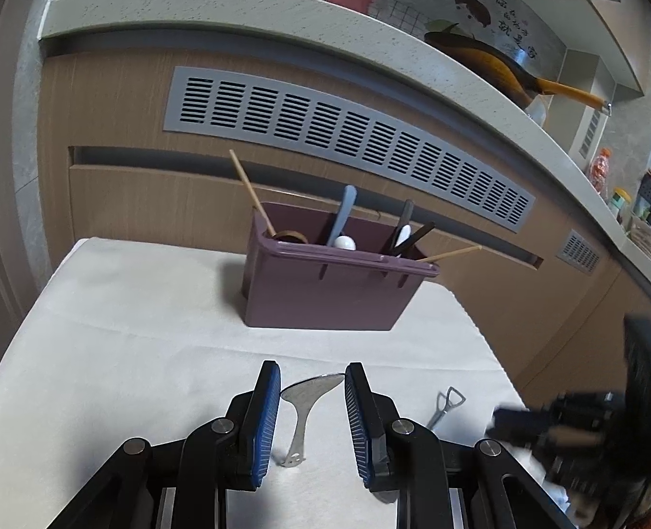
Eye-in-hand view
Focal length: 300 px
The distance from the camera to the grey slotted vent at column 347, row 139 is 33.9cm.
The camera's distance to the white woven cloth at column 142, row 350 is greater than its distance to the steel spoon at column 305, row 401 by 8.9cm.
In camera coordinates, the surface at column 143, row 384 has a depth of 19.0cm.
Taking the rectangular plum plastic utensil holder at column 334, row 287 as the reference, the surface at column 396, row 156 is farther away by 8.2cm.
